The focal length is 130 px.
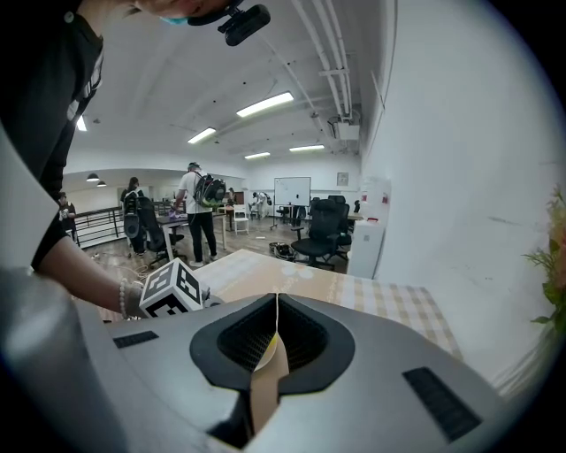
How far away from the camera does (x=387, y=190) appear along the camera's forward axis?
3.534 ft

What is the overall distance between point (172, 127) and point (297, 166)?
4.785 m

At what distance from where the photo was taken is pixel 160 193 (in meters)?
3.808

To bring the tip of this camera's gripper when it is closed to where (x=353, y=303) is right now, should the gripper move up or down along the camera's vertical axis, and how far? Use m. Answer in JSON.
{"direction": "down", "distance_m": 0.182}

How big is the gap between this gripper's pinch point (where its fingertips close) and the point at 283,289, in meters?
0.351

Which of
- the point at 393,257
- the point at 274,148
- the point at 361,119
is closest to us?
the point at 393,257

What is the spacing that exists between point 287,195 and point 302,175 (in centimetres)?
160.7

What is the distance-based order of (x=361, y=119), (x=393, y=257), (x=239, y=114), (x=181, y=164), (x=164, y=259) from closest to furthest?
(x=393, y=257) → (x=164, y=259) → (x=239, y=114) → (x=361, y=119) → (x=181, y=164)

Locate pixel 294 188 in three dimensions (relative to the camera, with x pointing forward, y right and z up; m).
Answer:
(4.078, 0.414, 1.213)

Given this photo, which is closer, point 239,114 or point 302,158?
point 239,114

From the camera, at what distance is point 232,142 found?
450.8 cm

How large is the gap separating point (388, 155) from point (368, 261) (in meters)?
1.142

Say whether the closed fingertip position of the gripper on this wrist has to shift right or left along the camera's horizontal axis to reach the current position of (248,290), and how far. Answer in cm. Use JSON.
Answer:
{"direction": "left", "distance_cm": 10.1}

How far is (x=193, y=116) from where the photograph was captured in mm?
2716

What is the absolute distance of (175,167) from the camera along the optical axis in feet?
11.821

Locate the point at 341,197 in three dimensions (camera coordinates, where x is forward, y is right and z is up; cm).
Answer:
(237.6, 114.4, 54.8)

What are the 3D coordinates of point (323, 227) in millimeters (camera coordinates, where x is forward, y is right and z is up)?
(1880, 602, -20)

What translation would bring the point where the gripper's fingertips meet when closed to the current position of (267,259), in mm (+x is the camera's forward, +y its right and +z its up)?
(525, -62, -109)

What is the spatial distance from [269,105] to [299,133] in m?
2.405

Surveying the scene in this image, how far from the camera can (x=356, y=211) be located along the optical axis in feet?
13.283

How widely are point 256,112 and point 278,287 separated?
4.183m

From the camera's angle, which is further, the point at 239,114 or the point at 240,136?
the point at 240,136

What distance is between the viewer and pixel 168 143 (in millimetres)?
3204

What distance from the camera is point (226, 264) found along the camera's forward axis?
0.567 meters

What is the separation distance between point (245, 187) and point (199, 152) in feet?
7.517

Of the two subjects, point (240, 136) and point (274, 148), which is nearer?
point (240, 136)

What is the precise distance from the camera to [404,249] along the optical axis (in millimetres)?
641
